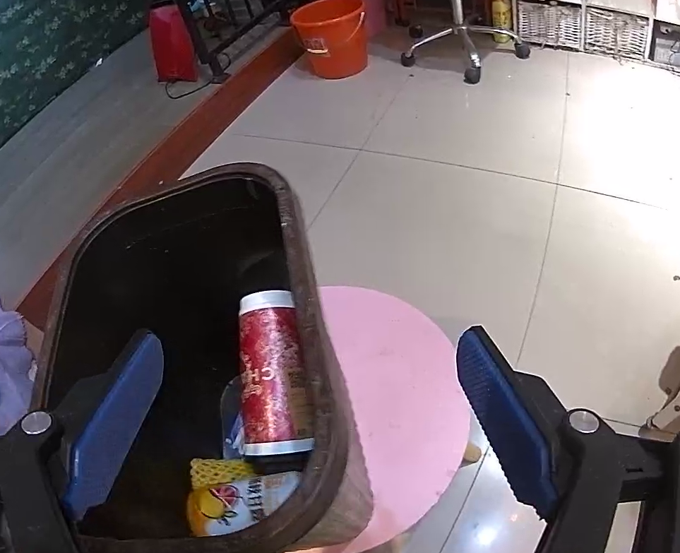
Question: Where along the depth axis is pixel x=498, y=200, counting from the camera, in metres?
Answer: 1.037 metres

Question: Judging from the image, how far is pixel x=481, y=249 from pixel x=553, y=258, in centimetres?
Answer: 17.4 centimetres

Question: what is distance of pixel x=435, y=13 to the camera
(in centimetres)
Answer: 160.8 centimetres

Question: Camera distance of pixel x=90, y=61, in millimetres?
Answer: 2041 millimetres

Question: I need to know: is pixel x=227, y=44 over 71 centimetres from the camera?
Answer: yep

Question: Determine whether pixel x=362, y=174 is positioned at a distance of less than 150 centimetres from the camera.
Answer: yep

